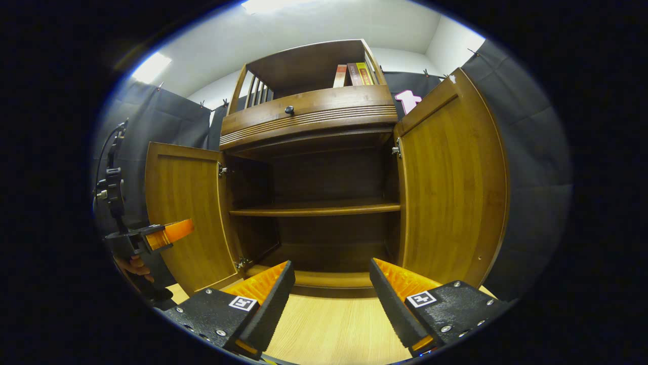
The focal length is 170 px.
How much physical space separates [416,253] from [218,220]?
0.596 meters

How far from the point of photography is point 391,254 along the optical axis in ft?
1.815

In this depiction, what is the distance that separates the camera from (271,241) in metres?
0.765

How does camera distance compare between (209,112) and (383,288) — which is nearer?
(383,288)

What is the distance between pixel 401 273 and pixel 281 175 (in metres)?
0.828

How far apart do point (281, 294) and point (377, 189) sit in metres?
0.735

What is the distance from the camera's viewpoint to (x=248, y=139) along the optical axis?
45.9 centimetres

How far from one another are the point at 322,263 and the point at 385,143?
0.608 m

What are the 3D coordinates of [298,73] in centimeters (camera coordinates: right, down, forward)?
(-15.8, -74.8, 71.9)

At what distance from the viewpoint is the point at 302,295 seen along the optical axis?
19.48 inches

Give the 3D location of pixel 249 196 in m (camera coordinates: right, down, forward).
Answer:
(-0.325, 0.048, 0.636)

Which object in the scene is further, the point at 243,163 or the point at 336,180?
the point at 336,180

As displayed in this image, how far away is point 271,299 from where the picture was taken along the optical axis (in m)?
0.079

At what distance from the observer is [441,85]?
0.132 meters

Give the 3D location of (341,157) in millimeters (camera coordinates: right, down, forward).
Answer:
(82, -165, 805)

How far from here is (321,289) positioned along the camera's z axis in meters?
0.536

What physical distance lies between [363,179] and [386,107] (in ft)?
1.494

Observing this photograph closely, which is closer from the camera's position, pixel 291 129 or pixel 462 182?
pixel 462 182

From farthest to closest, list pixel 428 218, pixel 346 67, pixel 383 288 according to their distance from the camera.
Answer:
pixel 346 67 → pixel 428 218 → pixel 383 288

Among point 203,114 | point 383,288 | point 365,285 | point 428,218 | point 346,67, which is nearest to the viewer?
point 383,288

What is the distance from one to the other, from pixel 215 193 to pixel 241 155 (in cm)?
20.6

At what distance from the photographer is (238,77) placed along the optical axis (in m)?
0.543

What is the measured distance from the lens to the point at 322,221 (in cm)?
83.6
